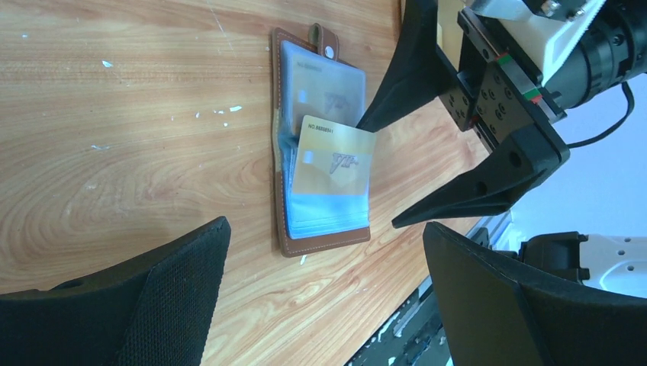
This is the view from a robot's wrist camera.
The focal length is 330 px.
distance from camera to the spot at pixel (558, 124)? (in centimeters) 62.7 centimeters
Compute the depth of the spot at pixel (379, 150) in camera coordinates. (in centimeters) 32.8 centimeters
Is the spot at pixel (307, 24) farther from the camera than the spot at pixel (365, 107), or is it the other way around? The spot at pixel (365, 107)
From where the camera stands, is the spot at pixel (97, 136) or the spot at pixel (630, 19) closer? The spot at pixel (97, 136)
What's the camera depth reading for the spot at pixel (105, 191)? (in centimeters) 15.0 centimeters
Length of the straight line joining the spot at pixel (630, 19) and the spot at pixel (379, 150)? (in centimeters) 19.7 centimeters
